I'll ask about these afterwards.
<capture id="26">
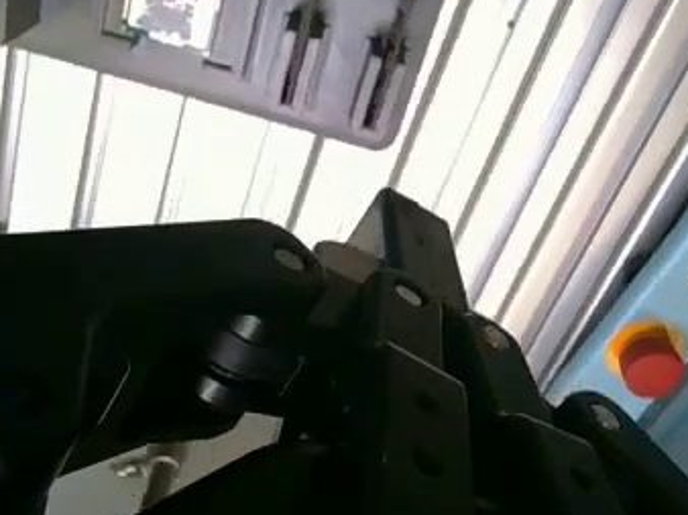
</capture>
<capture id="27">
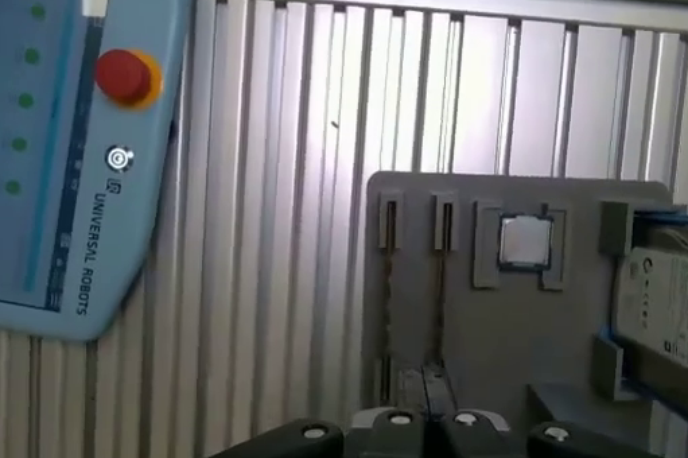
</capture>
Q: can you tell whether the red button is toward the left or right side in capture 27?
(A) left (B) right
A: A
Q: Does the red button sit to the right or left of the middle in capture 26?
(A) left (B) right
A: B
